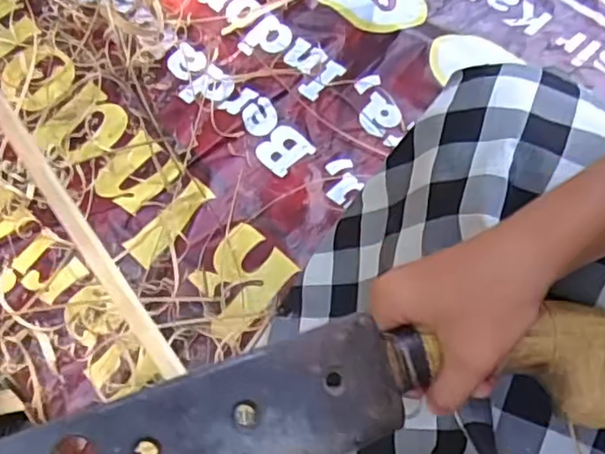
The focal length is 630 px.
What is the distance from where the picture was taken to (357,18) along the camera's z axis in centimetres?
73.7

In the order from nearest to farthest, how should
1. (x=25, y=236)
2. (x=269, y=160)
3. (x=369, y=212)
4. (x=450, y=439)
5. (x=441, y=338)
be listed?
(x=441, y=338) → (x=450, y=439) → (x=369, y=212) → (x=25, y=236) → (x=269, y=160)

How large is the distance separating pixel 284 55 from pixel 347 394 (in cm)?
47.5

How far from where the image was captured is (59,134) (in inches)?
26.46

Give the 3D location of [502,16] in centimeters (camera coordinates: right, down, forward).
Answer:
(23.3, -24.7, 76.3)

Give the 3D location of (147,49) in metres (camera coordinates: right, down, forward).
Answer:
(-0.179, -0.202, 0.720)

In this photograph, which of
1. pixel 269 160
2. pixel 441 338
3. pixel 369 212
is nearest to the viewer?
pixel 441 338

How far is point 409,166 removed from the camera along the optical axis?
50.4 centimetres

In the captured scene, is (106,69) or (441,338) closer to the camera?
(441,338)

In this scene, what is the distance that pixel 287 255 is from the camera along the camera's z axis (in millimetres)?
602

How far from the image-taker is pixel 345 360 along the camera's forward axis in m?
0.35

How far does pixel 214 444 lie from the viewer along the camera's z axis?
31.8 centimetres

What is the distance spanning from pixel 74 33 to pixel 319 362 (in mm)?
562

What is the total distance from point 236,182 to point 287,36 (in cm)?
19.2

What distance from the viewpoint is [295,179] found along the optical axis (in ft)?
2.16

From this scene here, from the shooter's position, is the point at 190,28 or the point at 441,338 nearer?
the point at 441,338

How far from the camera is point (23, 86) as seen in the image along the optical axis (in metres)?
0.69

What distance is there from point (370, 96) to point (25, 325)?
1.398 ft

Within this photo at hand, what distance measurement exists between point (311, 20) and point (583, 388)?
1.681 feet

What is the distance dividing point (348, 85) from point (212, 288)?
274 millimetres

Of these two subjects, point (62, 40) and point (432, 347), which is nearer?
point (432, 347)

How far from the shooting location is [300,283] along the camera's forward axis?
57.7cm

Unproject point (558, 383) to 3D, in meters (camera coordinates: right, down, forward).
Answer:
(0.150, 0.092, 0.379)
